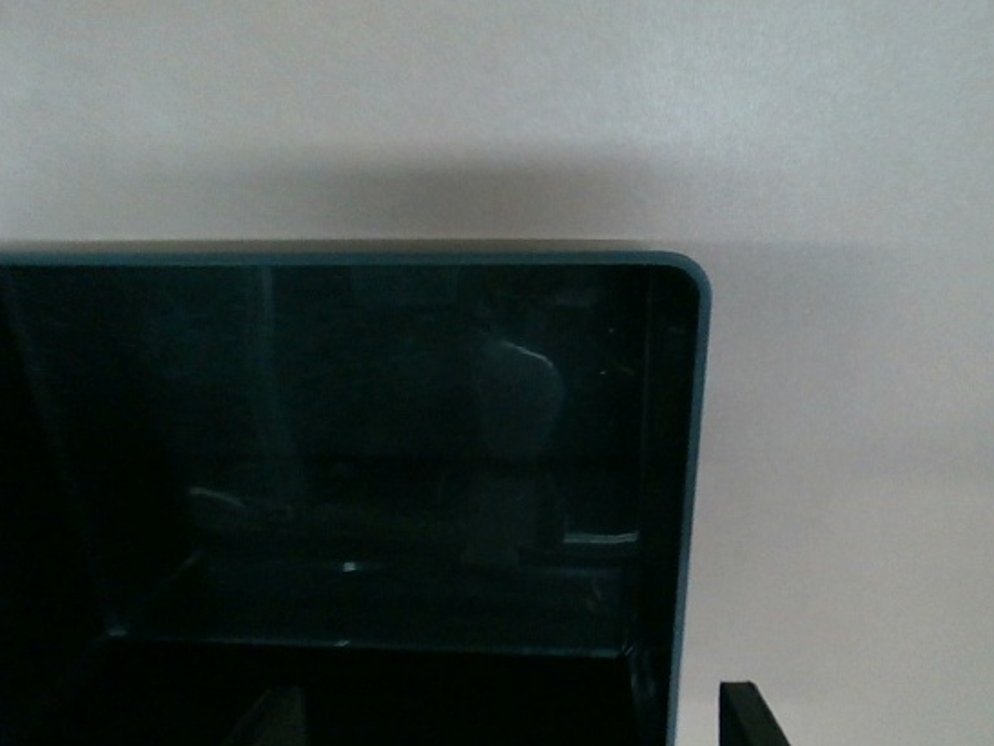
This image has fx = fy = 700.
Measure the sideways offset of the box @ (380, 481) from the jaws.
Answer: left by 80 mm
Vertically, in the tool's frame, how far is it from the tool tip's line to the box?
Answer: up by 14 mm
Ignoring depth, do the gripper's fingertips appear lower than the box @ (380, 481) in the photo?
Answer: yes
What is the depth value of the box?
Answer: approximately 362 mm
